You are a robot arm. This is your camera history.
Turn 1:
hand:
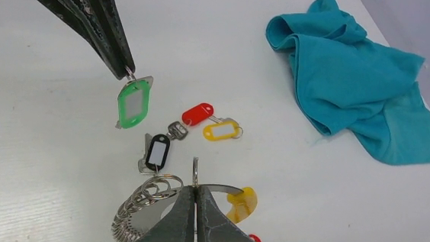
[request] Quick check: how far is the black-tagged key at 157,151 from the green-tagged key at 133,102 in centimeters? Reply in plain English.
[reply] Approximately 16.1 cm.
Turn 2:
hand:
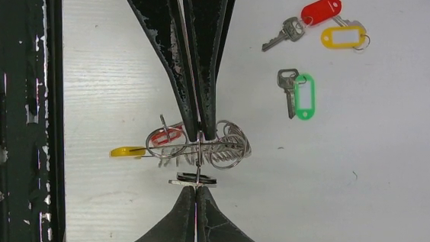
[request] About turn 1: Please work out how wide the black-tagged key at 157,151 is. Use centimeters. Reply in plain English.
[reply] Something like 2.3 cm.
